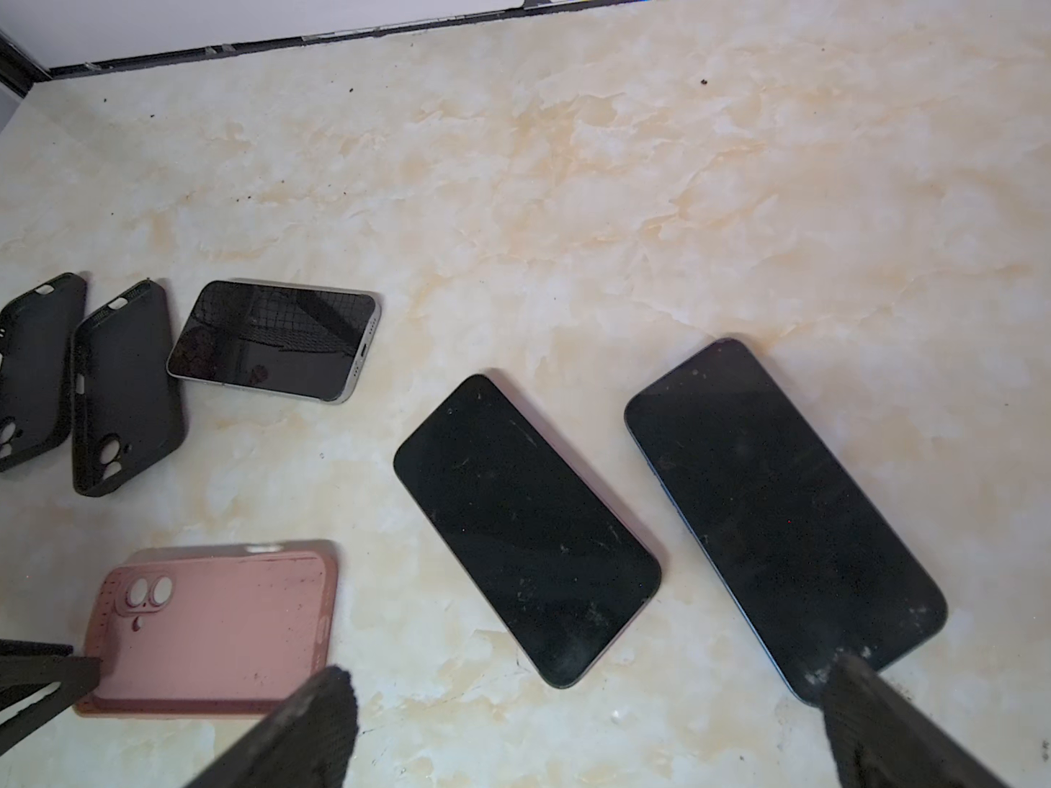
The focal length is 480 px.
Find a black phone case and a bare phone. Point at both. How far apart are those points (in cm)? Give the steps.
Black phone case: at (23, 394), depth ~ 36.6 cm
Bare phone: at (272, 337), depth ~ 32.0 cm
Difference in the image plane ~ 22.2 cm
Depth difference = 36.6 - 32.0 = 4.6 cm
Straight-line distance = sqrt(difference in the image plane**2 + depth difference**2) = sqrt(22.2**2 + 4.6**2) = 22.7 cm
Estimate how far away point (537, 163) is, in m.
0.33
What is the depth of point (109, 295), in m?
0.39
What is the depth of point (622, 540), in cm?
22.6
